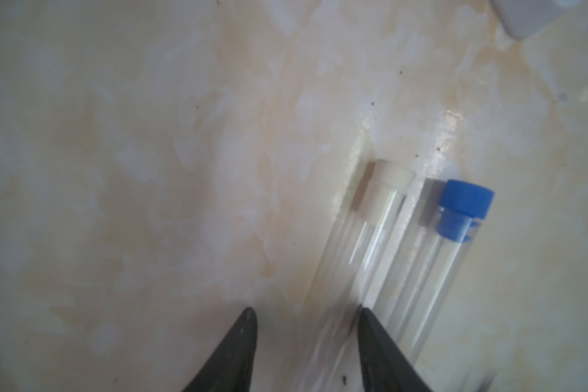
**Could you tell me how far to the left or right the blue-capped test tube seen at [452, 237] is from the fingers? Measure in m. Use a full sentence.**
Centering the tool tip on the blue-capped test tube seen at [452, 237] calls for a sideways translation of 0.056m to the right.

